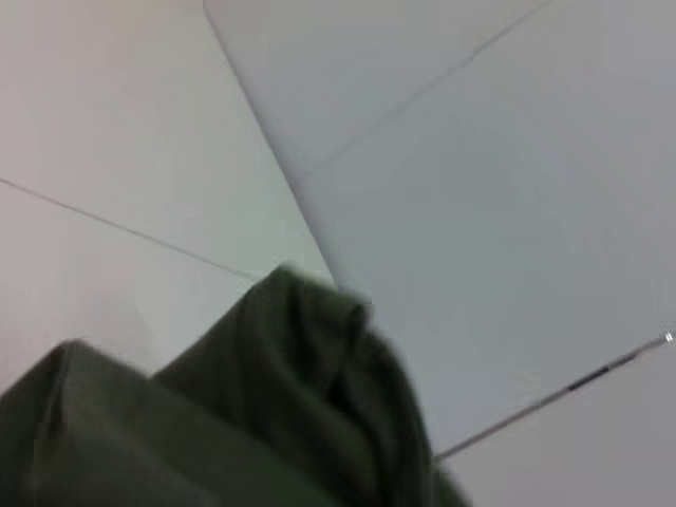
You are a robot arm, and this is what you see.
<question>How far does the camera sit from pixel (542, 50)? I need it in inches.</question>
<answer>27.3 in</answer>
<question>Please tell me the depth of pixel (515, 343) as seen from the camera. I need it in inches.</question>
<answer>25.3 in</answer>
<question>Next, the distance between pixel (431, 363) and pixel (345, 98). I need it in inches.</question>
<answer>13.3 in</answer>
<question>Report the depth value at pixel (664, 229). I need it in inches.</question>
<answer>23.9 in</answer>
<question>How far from pixel (606, 301) is pixel (542, 50)? I need it in inches.</question>
<answer>10.9 in</answer>
<question>Nearer to camera: pixel (345, 98), or pixel (431, 363)?</question>
<answer>pixel (431, 363)</answer>
<question>What's the distance to pixel (275, 236) from the camera position? I need it in inches.</question>
<answer>25.4 in</answer>
